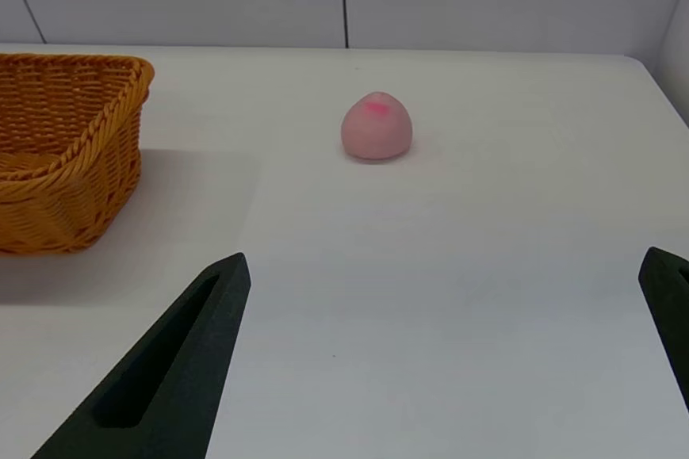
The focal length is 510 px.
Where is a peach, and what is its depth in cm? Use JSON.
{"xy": [377, 128], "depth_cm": 44.9}
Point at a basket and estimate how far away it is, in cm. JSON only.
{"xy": [7, 151], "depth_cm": 47.3}
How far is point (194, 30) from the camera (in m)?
0.65
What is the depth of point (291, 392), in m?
0.29
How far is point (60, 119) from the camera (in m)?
0.45
